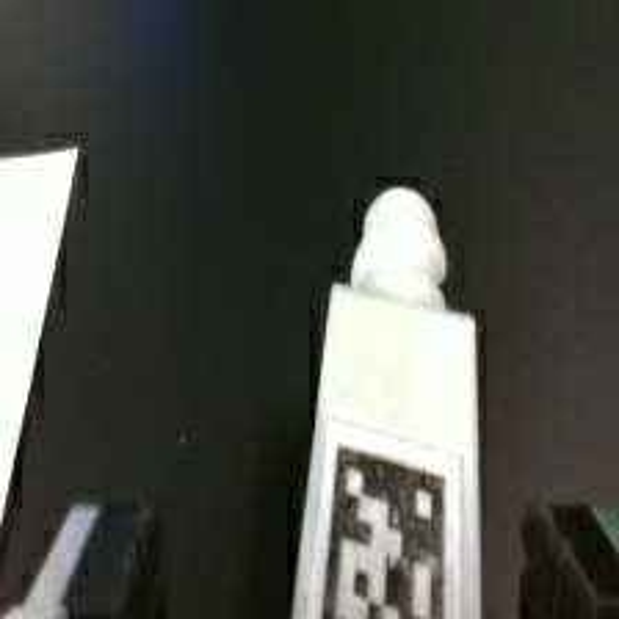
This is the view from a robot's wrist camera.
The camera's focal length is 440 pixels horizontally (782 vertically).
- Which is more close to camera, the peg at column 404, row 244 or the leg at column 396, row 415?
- The leg.
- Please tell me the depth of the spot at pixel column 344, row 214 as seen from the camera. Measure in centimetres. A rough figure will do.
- About 15cm.
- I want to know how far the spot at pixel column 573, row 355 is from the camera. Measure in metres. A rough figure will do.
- About 0.13m.
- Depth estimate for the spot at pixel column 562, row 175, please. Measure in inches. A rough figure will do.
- About 6in.
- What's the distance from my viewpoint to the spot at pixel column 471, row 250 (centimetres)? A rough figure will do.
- About 14cm.
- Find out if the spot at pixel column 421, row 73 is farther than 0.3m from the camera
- No.
